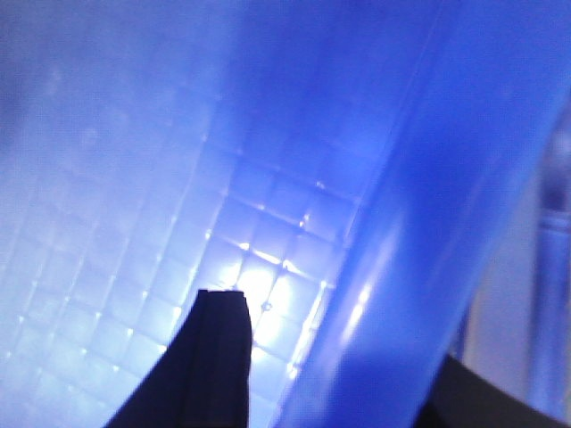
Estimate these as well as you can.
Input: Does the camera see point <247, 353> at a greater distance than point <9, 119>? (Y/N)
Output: N
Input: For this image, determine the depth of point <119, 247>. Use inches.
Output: 9.6 inches
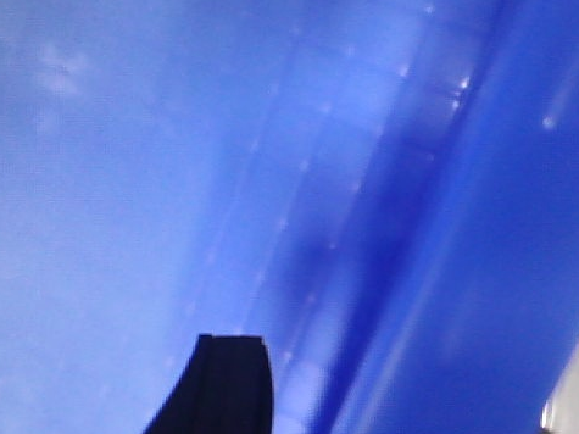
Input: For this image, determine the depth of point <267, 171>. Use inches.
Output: 8.8 inches
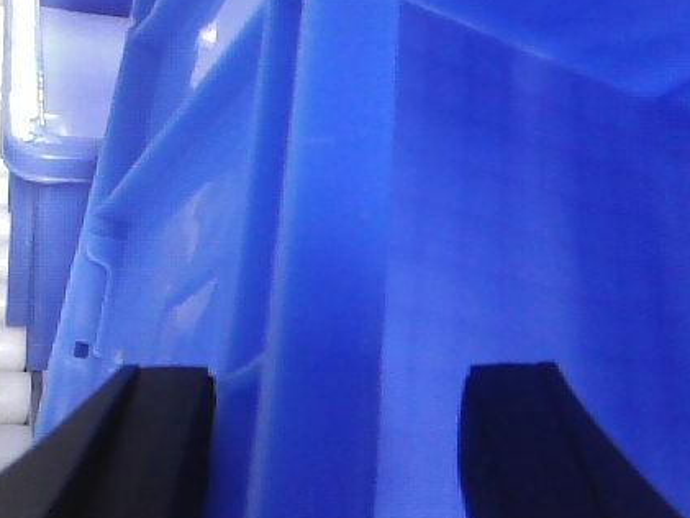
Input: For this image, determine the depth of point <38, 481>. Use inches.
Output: 3.3 inches
